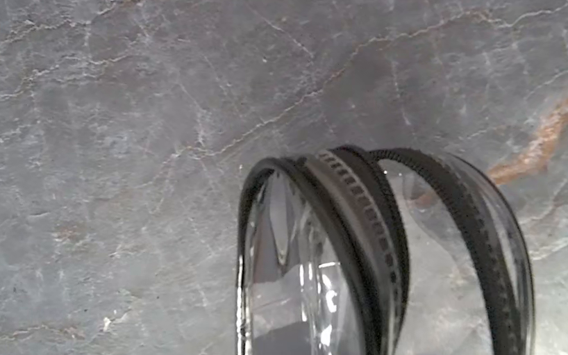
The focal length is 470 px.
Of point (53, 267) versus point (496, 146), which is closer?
point (496, 146)

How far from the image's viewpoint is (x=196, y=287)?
0.201 meters

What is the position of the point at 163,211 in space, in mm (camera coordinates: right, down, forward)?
(-47, 13, 202)

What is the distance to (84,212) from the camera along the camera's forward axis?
0.712ft

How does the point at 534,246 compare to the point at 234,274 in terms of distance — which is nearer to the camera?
the point at 534,246

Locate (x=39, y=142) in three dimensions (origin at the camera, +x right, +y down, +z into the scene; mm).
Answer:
(-102, -14, 221)

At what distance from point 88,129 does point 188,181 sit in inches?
1.96

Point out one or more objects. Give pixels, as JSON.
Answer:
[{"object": "clear oval pouch", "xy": [379, 314]}]

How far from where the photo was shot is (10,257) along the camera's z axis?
23.6cm

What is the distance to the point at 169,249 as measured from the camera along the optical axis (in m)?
0.203

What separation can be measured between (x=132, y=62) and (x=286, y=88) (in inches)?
2.60

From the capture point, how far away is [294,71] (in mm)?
173

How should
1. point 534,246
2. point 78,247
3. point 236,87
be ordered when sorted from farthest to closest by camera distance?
point 78,247 > point 236,87 > point 534,246

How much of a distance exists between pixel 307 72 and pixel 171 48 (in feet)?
0.186

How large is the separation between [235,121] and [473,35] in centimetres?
9.3

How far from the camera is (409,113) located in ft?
0.522

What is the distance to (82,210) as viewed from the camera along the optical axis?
217mm

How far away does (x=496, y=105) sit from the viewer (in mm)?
148
